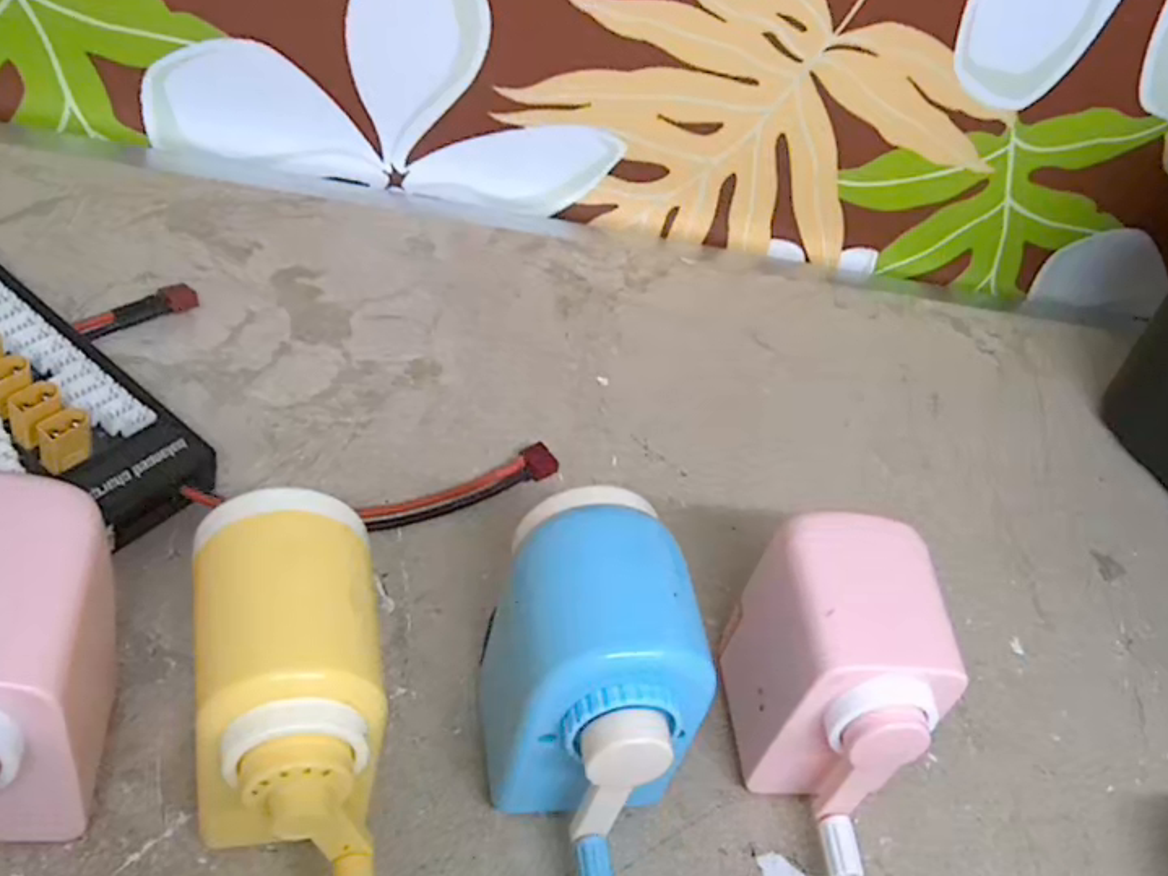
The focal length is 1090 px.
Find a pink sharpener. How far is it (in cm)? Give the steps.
Position in the image: (845, 675)
Endpoints: (770, 791), (913, 531)
Size in the image = sqrt((913 - 770)^2 + (791 - 531)^2) = 297 px
Actual size ≈ 9.6 cm
Distance from the camera = focal length * actual size / size in the image = 1090 * 9.6 / 297 = 35.2 cm
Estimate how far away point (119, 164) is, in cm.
48.0
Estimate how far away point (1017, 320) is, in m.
0.636
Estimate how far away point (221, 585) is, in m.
0.277
